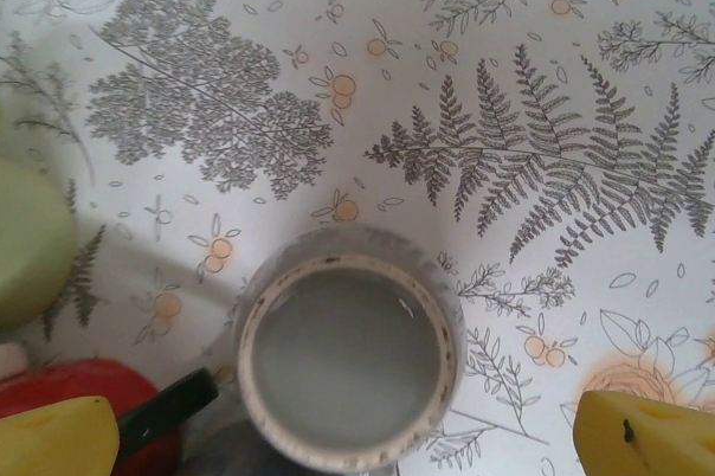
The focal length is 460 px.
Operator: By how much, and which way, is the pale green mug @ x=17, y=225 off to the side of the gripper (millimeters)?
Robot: Left 129 mm.
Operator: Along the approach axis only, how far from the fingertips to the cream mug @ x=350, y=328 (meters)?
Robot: Approximately 0.023 m.
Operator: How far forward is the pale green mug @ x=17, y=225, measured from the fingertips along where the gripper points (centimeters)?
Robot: Approximately 9.9 cm.
